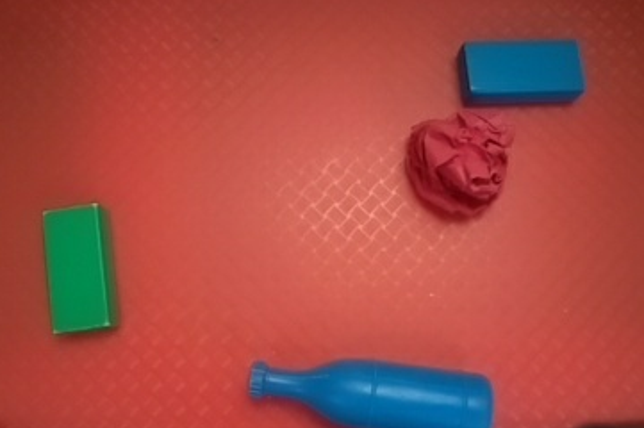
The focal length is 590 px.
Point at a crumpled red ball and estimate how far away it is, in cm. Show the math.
Location: (459, 164)
Edges: (450, 218), (461, 114)
Apparent span = sqrt((461 - 450)^2 + (218 - 114)^2) = 105 px
Actual span ≈ 5.7 cm
Depth = focal length * actual span / apparent span = 590 * 5.7 / 105 = 32.0 cm
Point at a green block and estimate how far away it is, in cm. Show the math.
Location: (79, 270)
Edges: (74, 207), (85, 330)
Apparent span = sqrt((85 - 74)^2 + (330 - 207)^2) = 123 px
Actual span ≈ 6.5 cm
Depth = focal length * actual span / apparent span = 590 * 6.5 / 123 = 31.2 cm
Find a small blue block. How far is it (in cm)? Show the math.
Location: (521, 74)
Edges: (462, 71), (582, 71)
Apparent span = 582 - 462 = 120 px
Actual span ≈ 6.7 cm
Depth = focal length * actual span / apparent span = 590 * 6.7 / 120 = 32.9 cm
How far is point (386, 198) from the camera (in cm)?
31.7
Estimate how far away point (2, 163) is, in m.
0.320
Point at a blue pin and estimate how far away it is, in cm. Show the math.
Location: (377, 400)
Edges: (251, 381), (493, 413)
Apparent span = sqrt((493 - 251)^2 + (413 - 381)^2) = 244 px
Actual span ≈ 11.7 cm
Depth = focal length * actual span / apparent span = 590 * 11.7 / 244 = 28.3 cm
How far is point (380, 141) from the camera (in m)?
0.321
